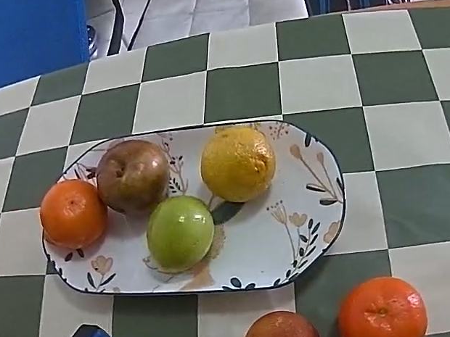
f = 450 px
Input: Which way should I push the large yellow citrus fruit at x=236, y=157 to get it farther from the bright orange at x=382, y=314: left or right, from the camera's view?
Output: left
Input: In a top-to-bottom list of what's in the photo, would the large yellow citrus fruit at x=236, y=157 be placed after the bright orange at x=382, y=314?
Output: no
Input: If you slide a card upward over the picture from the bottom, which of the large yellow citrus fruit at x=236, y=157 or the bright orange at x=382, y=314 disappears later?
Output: the large yellow citrus fruit
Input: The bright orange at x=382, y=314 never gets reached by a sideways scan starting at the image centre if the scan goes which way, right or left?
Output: left
